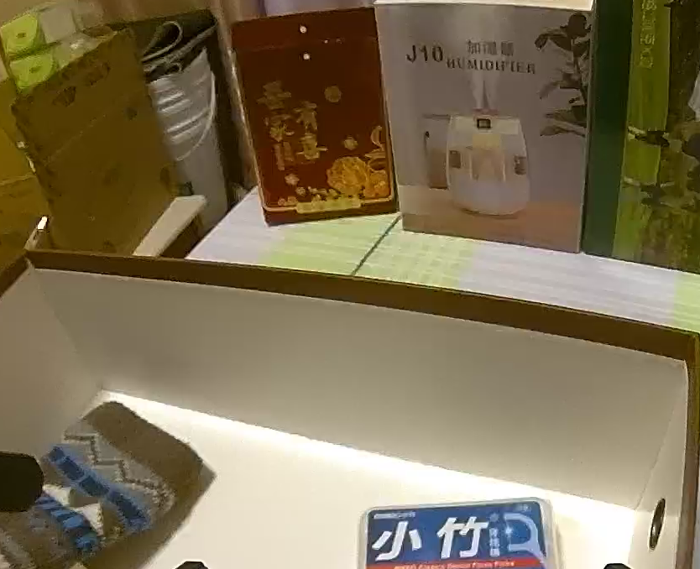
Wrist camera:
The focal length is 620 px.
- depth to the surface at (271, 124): 0.46 m
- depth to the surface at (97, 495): 0.29 m
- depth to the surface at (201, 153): 1.44 m
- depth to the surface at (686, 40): 0.30 m
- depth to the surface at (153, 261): 0.29 m
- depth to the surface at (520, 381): 0.24 m
